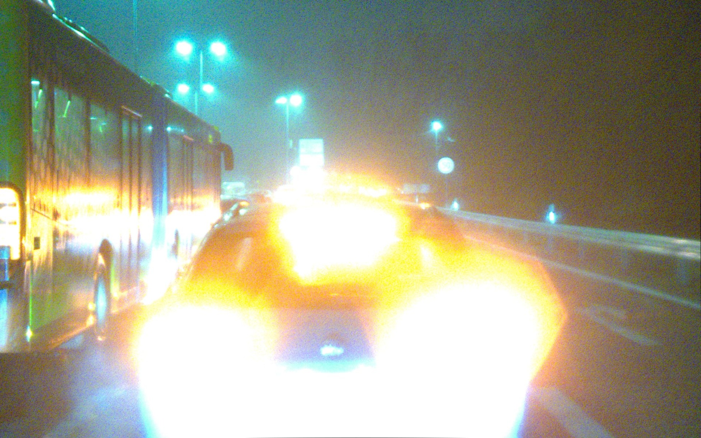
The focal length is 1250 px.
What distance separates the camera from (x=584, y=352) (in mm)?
12200

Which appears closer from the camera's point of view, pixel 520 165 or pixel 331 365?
pixel 331 365

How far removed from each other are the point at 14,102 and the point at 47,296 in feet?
4.68

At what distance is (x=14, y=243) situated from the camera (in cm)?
818

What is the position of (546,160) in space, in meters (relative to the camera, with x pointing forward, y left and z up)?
(59.75, -9.46, 2.57)

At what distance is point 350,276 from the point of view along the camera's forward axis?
522cm

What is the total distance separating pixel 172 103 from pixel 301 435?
450 inches

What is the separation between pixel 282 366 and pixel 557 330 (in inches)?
371

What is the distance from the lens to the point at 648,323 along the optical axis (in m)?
15.0

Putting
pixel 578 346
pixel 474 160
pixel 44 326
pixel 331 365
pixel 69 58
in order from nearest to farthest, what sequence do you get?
1. pixel 331 365
2. pixel 44 326
3. pixel 69 58
4. pixel 578 346
5. pixel 474 160

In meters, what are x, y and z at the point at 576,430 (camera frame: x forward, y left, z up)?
(8.18, -1.49, -1.40)

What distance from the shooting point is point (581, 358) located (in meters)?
11.8

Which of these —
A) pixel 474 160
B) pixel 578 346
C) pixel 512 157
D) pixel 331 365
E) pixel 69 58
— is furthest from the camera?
pixel 512 157

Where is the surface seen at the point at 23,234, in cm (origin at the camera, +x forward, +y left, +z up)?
(827, 214, -13)

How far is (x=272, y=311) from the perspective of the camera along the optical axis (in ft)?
17.1

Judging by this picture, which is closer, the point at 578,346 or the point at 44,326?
the point at 44,326

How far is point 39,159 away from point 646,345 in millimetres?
6928

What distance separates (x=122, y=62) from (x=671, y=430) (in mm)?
6491

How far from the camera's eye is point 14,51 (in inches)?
320

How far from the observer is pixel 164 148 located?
602 inches

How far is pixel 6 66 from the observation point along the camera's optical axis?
320 inches

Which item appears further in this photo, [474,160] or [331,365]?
[474,160]

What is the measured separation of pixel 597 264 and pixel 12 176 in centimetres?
1978
